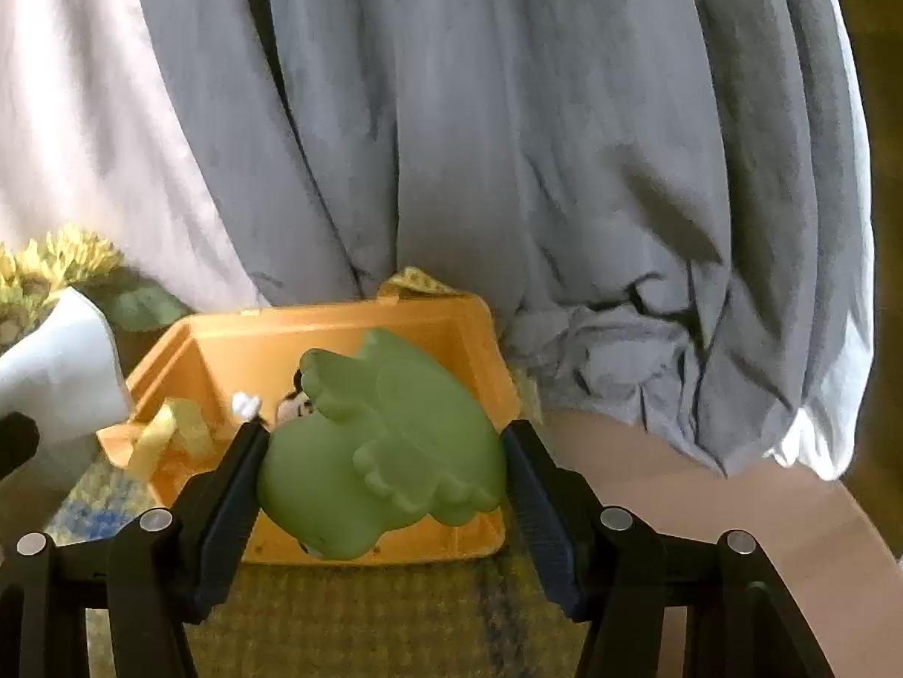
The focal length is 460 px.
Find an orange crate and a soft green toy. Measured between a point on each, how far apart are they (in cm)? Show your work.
Orange crate: pixel (206, 360), depth ~ 43.5 cm
Soft green toy: pixel (396, 444), depth ~ 9.4 cm
Difference in the image plane ~ 18.4 cm
Depth difference = 43.5 - 9.4 = 34.1 cm
Distance = sqrt(difference in the image plane**2 + depth difference**2) = sqrt(18.4**2 + 34.1**2) = 38.7 cm
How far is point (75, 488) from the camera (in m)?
0.367
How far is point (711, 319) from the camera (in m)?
0.366
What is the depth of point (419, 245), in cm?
42.5
